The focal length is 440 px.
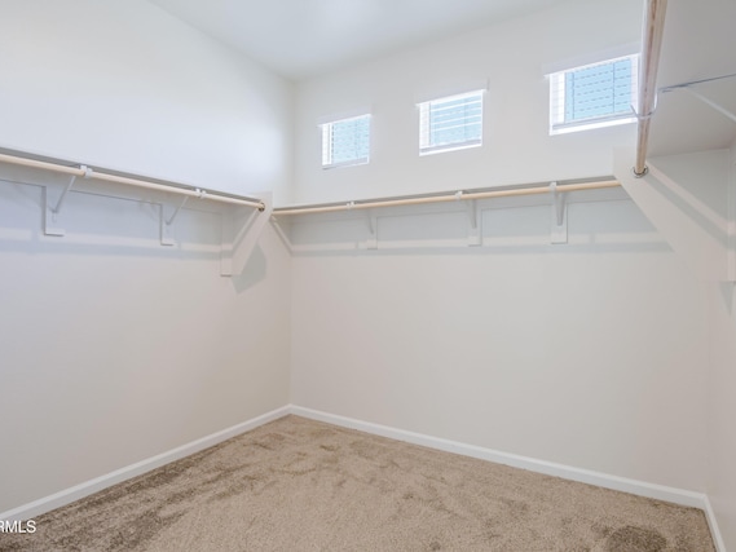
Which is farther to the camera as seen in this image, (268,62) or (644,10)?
(268,62)

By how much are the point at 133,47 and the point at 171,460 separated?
2.52 m

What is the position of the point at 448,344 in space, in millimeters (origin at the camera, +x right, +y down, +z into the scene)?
(544, 468, 3032)

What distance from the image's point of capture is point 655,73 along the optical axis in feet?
3.80

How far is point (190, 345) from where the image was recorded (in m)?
2.90

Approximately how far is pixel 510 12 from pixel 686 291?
1.92 metres

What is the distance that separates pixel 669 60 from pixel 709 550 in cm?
208

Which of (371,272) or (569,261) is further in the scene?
(371,272)

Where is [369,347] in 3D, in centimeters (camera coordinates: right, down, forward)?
(1, 54, 336)

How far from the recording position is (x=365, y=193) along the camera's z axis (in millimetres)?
3395

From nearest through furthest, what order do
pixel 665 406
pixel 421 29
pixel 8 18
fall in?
pixel 8 18, pixel 665 406, pixel 421 29

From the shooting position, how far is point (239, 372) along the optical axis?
10.7ft

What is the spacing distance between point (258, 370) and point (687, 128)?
299 cm

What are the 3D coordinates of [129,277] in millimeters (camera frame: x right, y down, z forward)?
(-1393, 9, 2555)

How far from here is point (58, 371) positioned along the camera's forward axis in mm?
2230

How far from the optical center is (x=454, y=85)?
3001 mm

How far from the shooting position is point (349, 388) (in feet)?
11.3

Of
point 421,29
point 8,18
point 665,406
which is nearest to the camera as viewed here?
point 8,18

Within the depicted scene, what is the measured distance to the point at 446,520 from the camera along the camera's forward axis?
2.18 meters

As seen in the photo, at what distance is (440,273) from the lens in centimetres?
306

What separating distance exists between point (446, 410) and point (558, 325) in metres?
0.94

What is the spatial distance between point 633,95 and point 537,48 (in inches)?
24.6
